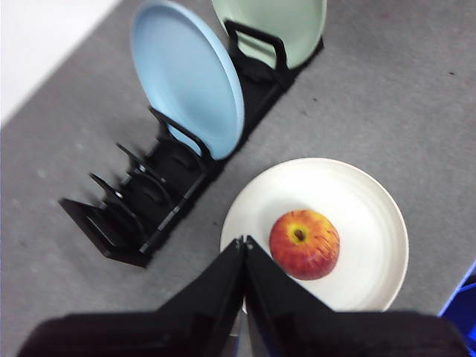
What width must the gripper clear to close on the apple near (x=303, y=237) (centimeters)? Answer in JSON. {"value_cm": 6.9}
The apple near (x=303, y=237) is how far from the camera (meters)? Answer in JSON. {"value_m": 0.332}
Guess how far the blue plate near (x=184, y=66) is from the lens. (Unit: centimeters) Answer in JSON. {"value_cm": 42.8}
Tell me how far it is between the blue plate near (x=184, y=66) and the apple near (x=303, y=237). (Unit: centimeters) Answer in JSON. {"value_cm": 25.9}
